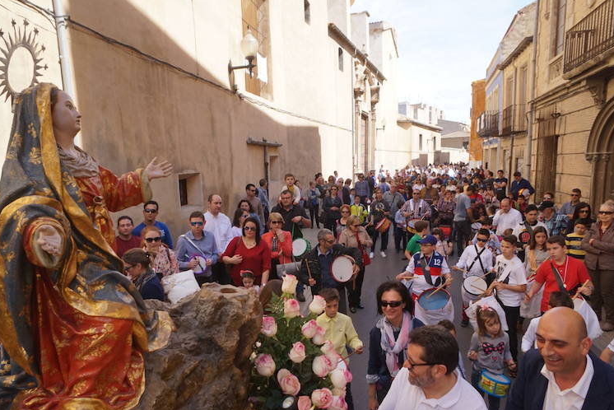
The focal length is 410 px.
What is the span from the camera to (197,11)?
9.09 m

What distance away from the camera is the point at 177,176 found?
8387mm

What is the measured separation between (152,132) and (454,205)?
7.10 metres

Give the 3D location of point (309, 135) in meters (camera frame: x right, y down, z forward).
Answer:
(0.12, -3.02, 18.04)

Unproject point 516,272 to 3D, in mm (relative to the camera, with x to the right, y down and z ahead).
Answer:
(2577, 829, 5066)

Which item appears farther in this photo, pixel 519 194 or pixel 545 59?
pixel 545 59

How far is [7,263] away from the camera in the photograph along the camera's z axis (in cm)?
171

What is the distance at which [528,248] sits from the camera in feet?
20.2

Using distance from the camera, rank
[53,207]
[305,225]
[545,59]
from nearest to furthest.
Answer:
1. [53,207]
2. [305,225]
3. [545,59]

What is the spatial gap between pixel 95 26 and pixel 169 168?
469cm

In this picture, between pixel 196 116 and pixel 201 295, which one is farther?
pixel 196 116

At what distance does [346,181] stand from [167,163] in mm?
11938

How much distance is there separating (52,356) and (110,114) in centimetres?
521

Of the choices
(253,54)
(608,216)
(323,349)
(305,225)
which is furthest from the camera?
(253,54)

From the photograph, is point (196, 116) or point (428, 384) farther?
point (196, 116)

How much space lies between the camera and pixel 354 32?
31.0m

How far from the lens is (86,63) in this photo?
5.77 metres

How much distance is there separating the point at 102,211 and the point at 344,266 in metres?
3.97

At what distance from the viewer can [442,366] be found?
2.22m

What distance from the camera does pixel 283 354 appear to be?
2201 mm

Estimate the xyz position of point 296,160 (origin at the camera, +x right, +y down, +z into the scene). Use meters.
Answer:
(-0.43, -1.78, 16.73)

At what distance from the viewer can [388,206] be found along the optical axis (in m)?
11.0

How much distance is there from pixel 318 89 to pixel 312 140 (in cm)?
249
